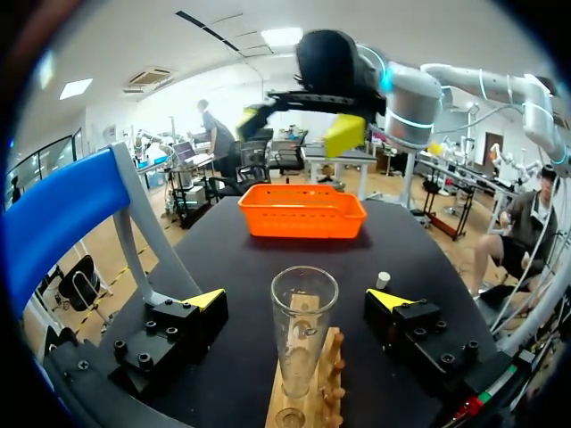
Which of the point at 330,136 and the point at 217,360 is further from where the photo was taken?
the point at 217,360

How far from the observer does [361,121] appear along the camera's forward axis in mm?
124

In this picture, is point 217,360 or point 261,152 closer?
point 217,360

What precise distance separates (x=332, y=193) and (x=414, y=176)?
4953 mm

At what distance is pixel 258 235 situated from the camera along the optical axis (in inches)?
18.15

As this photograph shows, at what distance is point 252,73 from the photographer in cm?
340.9

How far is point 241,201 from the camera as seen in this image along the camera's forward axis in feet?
1.40

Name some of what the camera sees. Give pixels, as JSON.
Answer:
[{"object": "tube", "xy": [303, 333]}]

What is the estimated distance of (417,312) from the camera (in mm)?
64

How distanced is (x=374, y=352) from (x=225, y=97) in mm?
5913

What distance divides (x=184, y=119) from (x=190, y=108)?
39.3 cm

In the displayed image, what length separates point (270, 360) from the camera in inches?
7.90

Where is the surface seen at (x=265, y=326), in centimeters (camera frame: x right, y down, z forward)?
(-4.4, 15.4, 25.0)

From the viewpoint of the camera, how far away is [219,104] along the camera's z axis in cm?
435.4

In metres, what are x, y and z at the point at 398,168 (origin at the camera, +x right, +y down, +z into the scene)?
(2.583, -1.357, 4.088)

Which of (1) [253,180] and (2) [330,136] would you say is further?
(1) [253,180]

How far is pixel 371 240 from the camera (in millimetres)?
439

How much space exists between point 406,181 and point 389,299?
2504 millimetres
